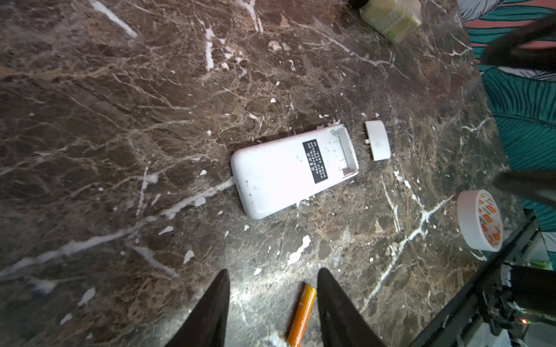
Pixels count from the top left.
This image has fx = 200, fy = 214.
Find x, y, z, in mm, such that the black label is at the fingertip point plus (x, y, z) along the camera axes x right, y down, z forward.
=> (38, -69, 88)
With x right, y down, z forward as the camera axes, give the position of the small bottle relative to the gripper's fingertips in mm.
=> (173, -252, 182)
